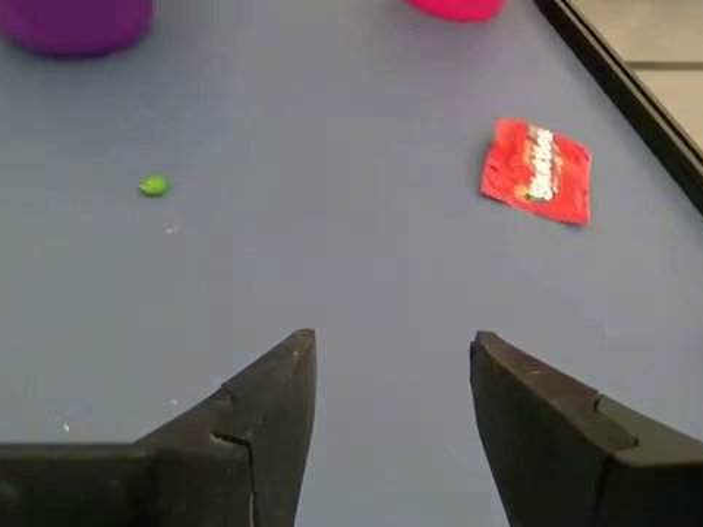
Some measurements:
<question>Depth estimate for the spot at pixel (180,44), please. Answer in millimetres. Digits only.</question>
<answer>363</answer>
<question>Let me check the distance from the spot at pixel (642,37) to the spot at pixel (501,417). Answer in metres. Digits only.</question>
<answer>2.87</answer>
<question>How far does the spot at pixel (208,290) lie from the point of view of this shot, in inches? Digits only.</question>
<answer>10</answer>
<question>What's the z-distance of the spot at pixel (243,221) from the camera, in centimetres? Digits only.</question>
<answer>28</answer>
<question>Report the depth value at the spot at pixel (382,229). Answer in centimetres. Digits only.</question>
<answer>29</answer>
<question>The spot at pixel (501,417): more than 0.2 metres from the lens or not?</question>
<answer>No</answer>
